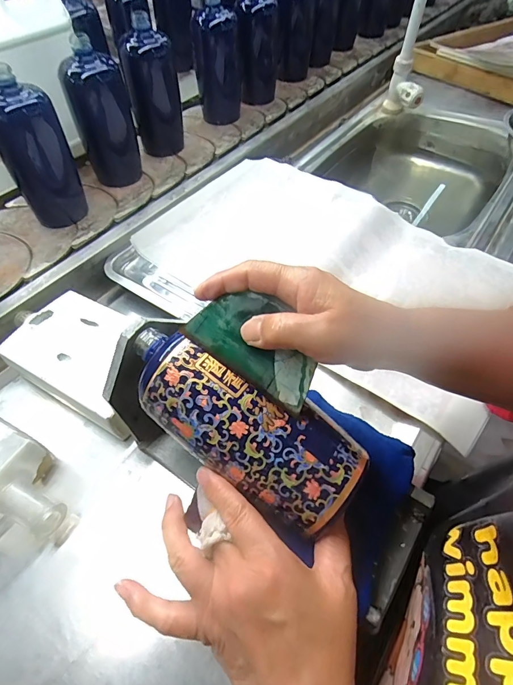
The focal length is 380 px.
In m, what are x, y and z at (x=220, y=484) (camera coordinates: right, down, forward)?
(-0.024, 0.096, 0.259)

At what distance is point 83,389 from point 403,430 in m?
0.317

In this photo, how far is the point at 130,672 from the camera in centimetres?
27.4

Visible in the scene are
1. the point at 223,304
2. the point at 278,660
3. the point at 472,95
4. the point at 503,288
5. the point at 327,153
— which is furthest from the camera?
the point at 472,95

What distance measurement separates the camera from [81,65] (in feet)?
1.700

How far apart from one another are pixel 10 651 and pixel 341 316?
1.112 ft

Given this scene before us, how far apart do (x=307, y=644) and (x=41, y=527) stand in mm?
226

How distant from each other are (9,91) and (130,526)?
20.01 inches

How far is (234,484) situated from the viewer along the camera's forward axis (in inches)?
10.15

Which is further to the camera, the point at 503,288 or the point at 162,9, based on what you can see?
the point at 162,9

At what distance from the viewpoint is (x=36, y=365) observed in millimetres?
394

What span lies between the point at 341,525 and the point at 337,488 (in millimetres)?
32

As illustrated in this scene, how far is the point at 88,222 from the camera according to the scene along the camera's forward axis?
56.7 centimetres

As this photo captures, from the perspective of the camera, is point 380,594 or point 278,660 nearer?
point 278,660

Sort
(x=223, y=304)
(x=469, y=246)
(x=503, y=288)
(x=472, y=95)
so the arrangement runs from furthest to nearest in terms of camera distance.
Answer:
1. (x=472, y=95)
2. (x=469, y=246)
3. (x=503, y=288)
4. (x=223, y=304)

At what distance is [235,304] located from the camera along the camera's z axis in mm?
263

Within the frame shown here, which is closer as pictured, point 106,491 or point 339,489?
point 339,489

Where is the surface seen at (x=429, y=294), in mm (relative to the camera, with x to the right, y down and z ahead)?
(221, -61, 492)

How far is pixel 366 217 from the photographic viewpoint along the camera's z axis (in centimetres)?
55.6

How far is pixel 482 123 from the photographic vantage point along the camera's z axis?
2.593 ft

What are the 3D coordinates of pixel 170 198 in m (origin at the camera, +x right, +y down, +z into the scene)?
(-0.133, -0.223, 0.595)

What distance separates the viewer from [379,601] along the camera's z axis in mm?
276

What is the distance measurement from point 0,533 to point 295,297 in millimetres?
334
